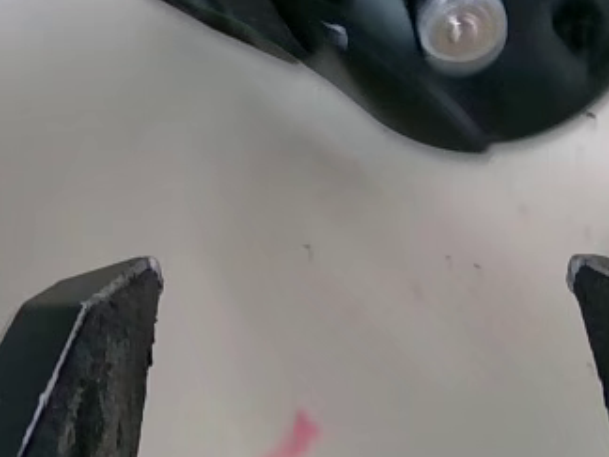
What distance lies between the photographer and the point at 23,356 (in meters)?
0.07

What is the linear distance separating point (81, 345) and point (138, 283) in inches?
1.07

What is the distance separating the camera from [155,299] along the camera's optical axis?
108mm

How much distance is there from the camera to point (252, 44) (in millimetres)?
139

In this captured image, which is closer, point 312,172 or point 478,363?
point 478,363

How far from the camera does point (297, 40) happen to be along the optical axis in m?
0.14

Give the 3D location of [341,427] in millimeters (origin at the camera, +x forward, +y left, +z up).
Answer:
(122, -6, -33)

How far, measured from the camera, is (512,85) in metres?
0.13

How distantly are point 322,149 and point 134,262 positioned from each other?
0.179ft

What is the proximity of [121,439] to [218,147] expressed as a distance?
0.289 ft

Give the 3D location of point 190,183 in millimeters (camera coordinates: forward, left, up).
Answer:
(155, 24, 10)

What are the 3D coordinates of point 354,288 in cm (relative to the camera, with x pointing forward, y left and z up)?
(13.3, -0.9, -1.1)

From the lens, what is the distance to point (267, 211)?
14.7 centimetres

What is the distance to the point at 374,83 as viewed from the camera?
13.8cm

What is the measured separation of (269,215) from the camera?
0.15 meters

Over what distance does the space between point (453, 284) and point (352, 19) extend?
0.05 meters

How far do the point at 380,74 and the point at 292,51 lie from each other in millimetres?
18

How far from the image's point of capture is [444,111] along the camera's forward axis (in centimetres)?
13.4
